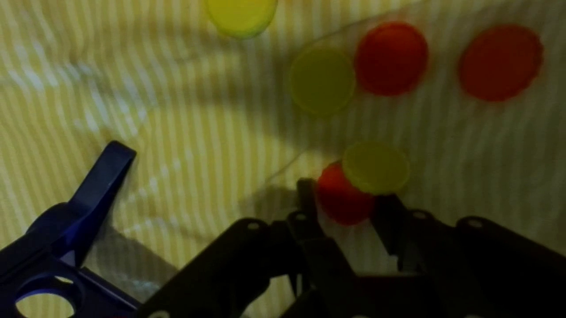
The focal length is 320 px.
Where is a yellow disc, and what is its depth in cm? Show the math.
Location: (374, 162)
Edge pixels: (343, 158), (408, 178)
Span in pixels = √((408 - 343)² + (178 - 158)²) = 68 px
Real span ≈ 3.0 cm
Depth = focal length · real span / span in pixels = 320 · 3.0 / 68 = 14.1 cm
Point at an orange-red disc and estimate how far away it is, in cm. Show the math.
Location: (346, 204)
Edge pixels: (320, 176), (364, 220)
Span in pixels = √((364 - 320)² + (220 - 176)²) = 62 px
Real span ≈ 3.0 cm
Depth = focal length · real span / span in pixels = 320 · 3.0 / 62 = 15.5 cm
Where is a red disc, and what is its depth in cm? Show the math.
Location: (391, 54)
Edge pixels: (391, 22), (391, 95)
Span in pixels = 95 - 22 = 73 px
Real span ≈ 3.2 cm
Depth = focal length · real span / span in pixels = 320 · 3.2 / 73 = 14.0 cm
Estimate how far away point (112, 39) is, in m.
0.158
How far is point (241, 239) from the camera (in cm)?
11.0
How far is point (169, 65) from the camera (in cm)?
16.0
